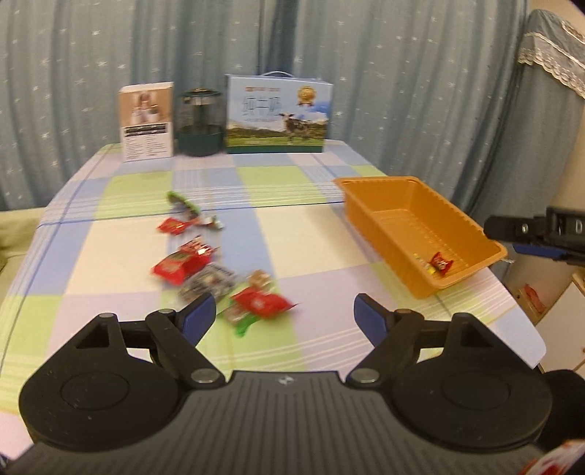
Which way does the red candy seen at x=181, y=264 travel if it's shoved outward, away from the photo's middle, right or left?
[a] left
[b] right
a
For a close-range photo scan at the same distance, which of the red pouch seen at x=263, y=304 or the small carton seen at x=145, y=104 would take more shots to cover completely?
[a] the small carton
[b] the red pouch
a
